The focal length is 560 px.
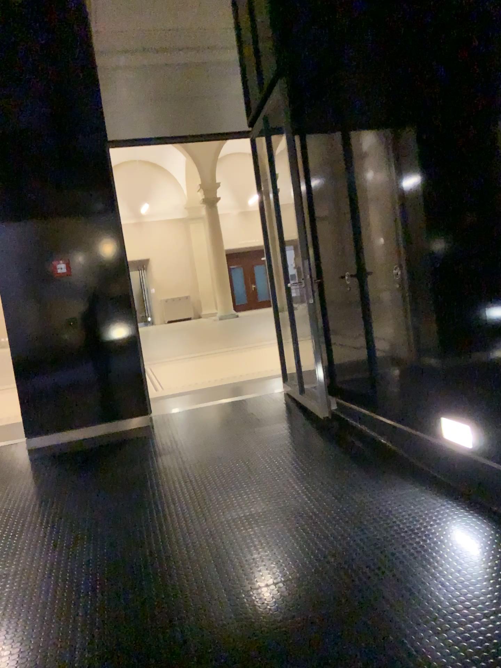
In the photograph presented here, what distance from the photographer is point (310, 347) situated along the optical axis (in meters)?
4.59

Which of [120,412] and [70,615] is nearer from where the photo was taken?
[70,615]

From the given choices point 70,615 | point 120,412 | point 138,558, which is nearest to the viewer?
point 70,615

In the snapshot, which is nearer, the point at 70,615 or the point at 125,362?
the point at 70,615

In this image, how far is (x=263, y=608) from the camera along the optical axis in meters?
2.17

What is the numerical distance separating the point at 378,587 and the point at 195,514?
1157 mm

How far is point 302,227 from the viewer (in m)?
4.10

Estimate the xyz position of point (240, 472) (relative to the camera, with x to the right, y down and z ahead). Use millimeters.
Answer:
(-59, 932, 3557)

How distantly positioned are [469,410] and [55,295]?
3353 millimetres

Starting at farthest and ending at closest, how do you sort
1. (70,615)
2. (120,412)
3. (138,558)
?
(120,412) → (138,558) → (70,615)

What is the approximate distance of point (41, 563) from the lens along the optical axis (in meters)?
2.76

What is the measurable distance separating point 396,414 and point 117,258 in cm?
266

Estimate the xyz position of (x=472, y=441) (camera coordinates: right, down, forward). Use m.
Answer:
(1.15, 0.59, 2.86)

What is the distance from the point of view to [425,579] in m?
2.24

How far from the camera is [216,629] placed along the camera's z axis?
2.08 meters

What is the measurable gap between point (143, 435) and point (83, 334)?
1075 millimetres

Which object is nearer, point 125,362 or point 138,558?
point 138,558

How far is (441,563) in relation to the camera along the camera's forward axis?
234cm

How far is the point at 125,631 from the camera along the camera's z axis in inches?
84.0

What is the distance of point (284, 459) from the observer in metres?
3.70

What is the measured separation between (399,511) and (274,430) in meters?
1.62

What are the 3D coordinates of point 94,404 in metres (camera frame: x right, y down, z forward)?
(-1.37, 0.68, 4.88)

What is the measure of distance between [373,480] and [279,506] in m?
0.62
